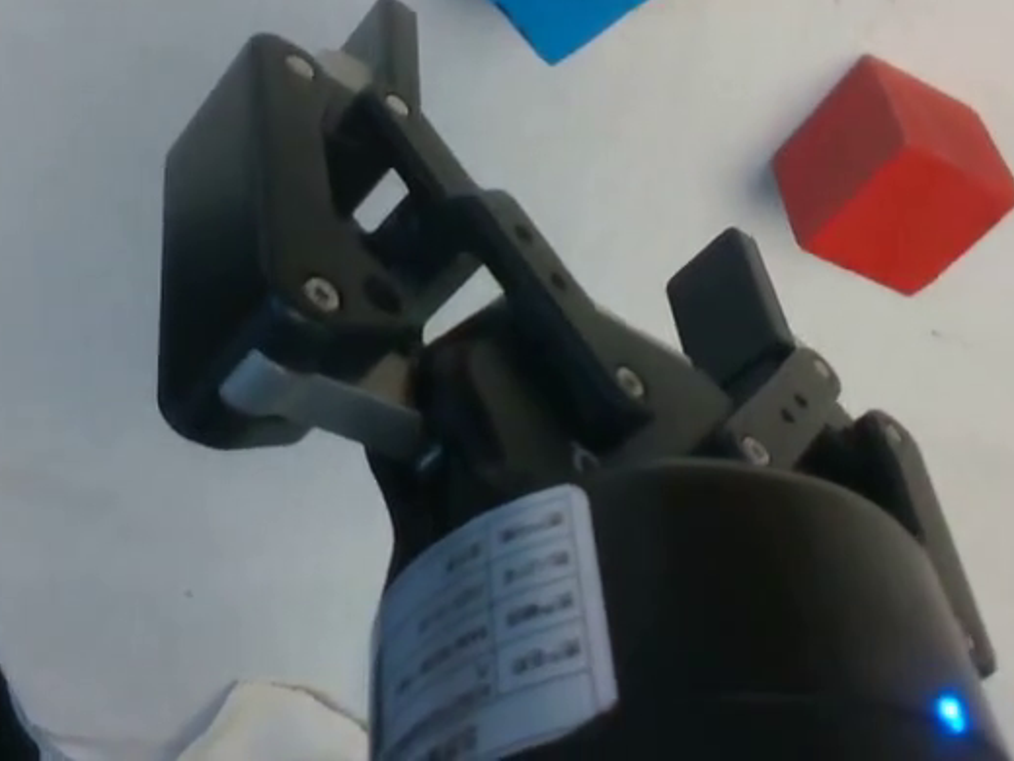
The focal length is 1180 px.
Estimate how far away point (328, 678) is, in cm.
68.2
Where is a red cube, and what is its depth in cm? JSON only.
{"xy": [896, 176], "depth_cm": 36.6}
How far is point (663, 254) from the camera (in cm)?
45.8
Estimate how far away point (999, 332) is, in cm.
47.8
